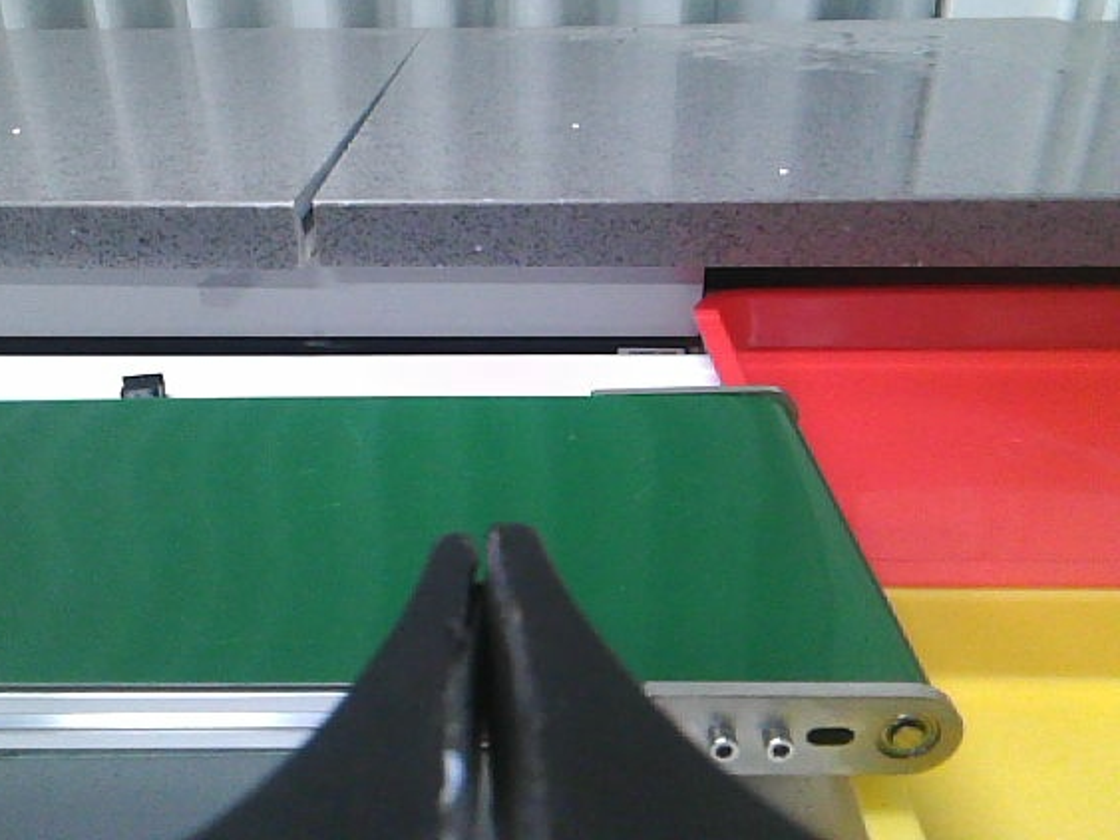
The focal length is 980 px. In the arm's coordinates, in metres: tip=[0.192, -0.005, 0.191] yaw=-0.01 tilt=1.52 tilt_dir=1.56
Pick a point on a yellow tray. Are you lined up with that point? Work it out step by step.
Yellow tray: at (1025, 661)
Going straight down, the gripper lands: below the image
Gap right in the image: about 0.176 m
Gap up in the image: about 0.169 m
Image right, in the arm's axes = (cos(yaw), sin(yaw)) = (cos(-0.01), sin(-0.01)) = (1.000, -0.010)
Image up, in the arm's axes = (-sin(yaw), cos(yaw)) = (0.010, 1.000)
Move = gap right * image right + gap up * image up = 0.176 * (1.000, -0.010) + 0.169 * (0.010, 1.000) = (0.178, 0.167) m
Goal = tip + move = (0.192, -0.005) + (0.178, 0.167) = (0.370, 0.162) m
Length of the move = sqrt(0.178^2 + 0.167^2) = 0.244 m
Lined up (within 0.02 m)? 0.244 >= 0.02, so no
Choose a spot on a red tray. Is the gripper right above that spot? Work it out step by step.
Red tray: at (957, 407)
Going straight down, the gripper lands: below the image
Gap right in the image: about 0.233 m
Gap up in the image: about 0.349 m
Image right, in the arm's axes = (cos(yaw), sin(yaw)) = (cos(-0.01), sin(-0.01)) = (1.000, -0.010)
Image up, in the arm's axes = (-sin(yaw), cos(yaw)) = (0.010, 1.000)
Move = gap right * image right + gap up * image up = 0.233 * (1.000, -0.010) + 0.349 * (0.010, 1.000) = (0.236, 0.347) m
Goal = tip + move = (0.192, -0.005) + (0.236, 0.347) = (0.428, 0.342) m
Length of the move = sqrt(0.236^2 + 0.347^2) = 0.420 m
Lined up (within 0.02 m)? 0.420 >= 0.02, so no
